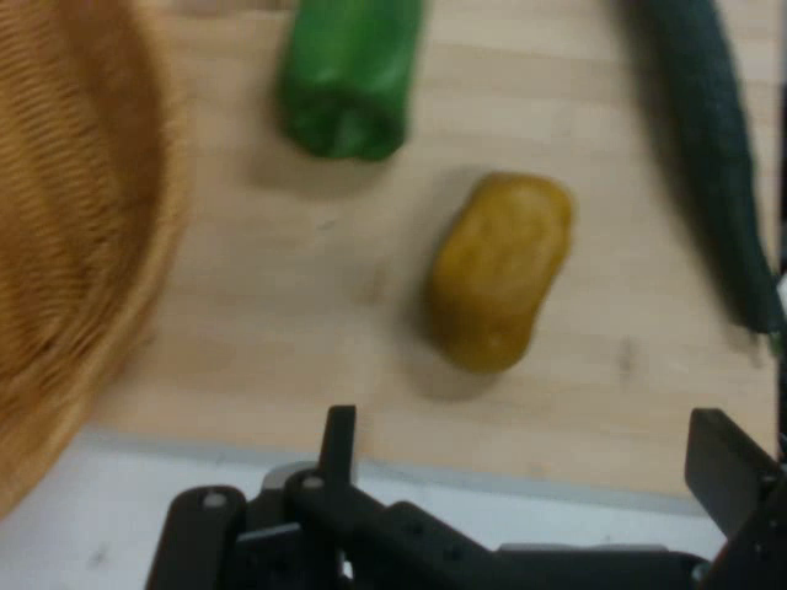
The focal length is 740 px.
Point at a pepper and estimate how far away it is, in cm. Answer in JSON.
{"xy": [346, 76], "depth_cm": 31.0}
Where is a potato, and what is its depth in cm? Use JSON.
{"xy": [501, 272], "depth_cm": 32.0}
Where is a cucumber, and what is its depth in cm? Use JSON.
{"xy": [715, 137], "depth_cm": 36.1}
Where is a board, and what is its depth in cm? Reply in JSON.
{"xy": [306, 309], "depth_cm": 35.5}
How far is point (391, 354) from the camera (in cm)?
35.2
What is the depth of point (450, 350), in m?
0.341
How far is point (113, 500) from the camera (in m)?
0.335
